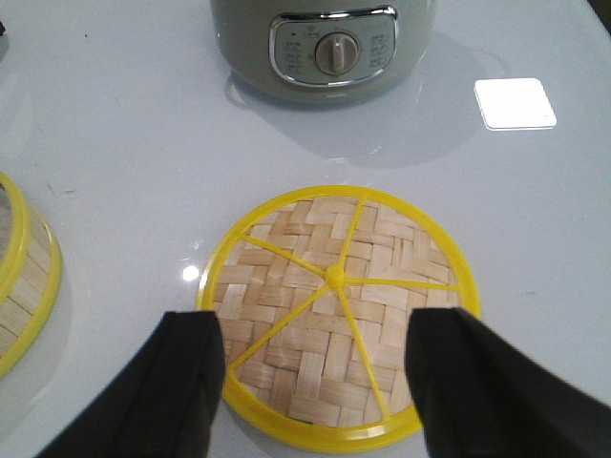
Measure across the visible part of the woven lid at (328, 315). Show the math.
Actual span ≈ 21.9 cm
Endpoints: (267, 433), (391, 196)
Apparent span = √((391 - 267)² + (433 - 196)²) = 267 px
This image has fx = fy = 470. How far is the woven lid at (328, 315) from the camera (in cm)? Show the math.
Distance = focal length × actual span / apparent span = 470 × 21.9 / 267 = 38.6 cm
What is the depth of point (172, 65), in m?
0.576
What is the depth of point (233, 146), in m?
0.494
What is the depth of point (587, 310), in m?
0.377
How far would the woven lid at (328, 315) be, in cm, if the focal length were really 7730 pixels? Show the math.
Distance = focal length × actual span / apparent span = 7730 × 21.9 / 267 = 634.0 cm
